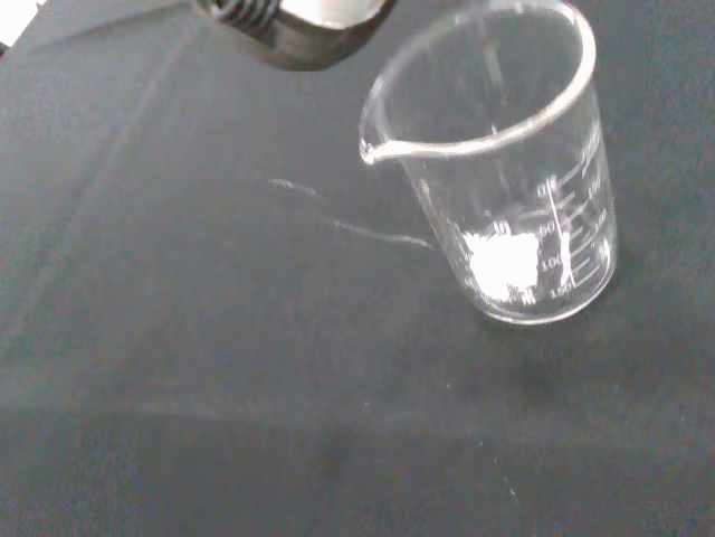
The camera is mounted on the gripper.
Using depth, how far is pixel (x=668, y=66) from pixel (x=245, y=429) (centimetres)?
25.9 centimetres

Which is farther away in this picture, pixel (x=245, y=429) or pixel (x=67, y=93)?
pixel (x=67, y=93)

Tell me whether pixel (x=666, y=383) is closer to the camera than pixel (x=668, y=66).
yes

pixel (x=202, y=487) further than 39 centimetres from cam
no

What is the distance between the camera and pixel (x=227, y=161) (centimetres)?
42.5 centimetres

